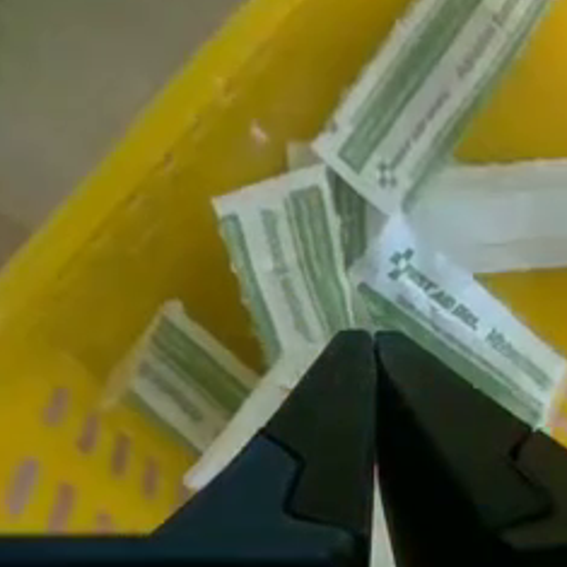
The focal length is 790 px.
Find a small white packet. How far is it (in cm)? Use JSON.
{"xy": [536, 215], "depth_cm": 16.3}
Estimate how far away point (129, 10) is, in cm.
14.5
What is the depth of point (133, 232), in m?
0.146
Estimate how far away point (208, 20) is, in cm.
14.8
